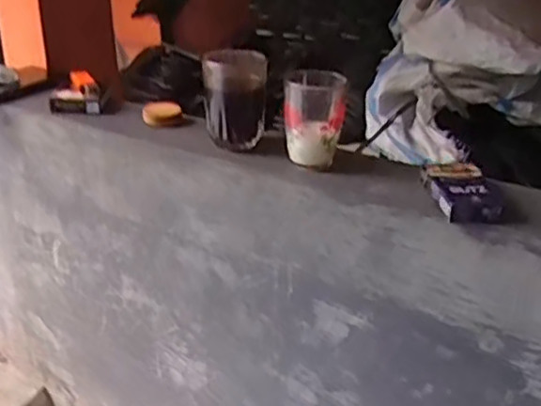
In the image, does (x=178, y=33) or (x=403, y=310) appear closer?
(x=403, y=310)

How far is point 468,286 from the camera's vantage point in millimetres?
610

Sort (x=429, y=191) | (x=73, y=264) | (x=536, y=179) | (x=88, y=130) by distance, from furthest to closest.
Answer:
(x=536, y=179), (x=73, y=264), (x=88, y=130), (x=429, y=191)

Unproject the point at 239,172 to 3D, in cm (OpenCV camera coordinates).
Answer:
(-3.4, -3.3, 71.6)

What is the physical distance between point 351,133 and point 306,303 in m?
1.276

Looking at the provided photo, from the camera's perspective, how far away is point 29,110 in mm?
827

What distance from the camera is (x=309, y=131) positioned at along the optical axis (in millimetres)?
671

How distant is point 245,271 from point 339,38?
58.68 inches

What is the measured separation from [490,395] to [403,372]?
8.9 cm

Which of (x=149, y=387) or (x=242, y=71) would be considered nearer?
(x=242, y=71)

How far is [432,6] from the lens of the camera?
1905mm

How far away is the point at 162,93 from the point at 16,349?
1162 millimetres

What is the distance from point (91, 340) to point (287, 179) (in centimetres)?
43.5

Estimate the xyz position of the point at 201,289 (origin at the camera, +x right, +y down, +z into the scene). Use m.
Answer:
(-0.083, 0.105, 0.796)

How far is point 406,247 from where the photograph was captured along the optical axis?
62.9 cm

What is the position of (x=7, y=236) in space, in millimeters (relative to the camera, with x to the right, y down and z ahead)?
(-376, 48, 946)

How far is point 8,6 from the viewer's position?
1.085m

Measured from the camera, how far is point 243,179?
71.3cm

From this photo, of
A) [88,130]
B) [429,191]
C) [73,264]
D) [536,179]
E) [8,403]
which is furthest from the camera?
[536,179]

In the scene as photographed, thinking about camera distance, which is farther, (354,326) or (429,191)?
(354,326)

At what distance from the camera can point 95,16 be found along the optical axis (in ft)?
3.876

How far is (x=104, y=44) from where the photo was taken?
1205 mm

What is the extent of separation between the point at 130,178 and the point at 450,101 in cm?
121.5
